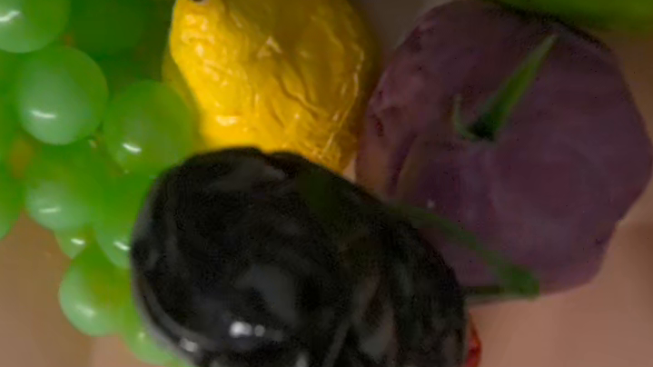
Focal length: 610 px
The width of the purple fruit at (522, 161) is 5 cm.
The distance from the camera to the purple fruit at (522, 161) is 10 cm.
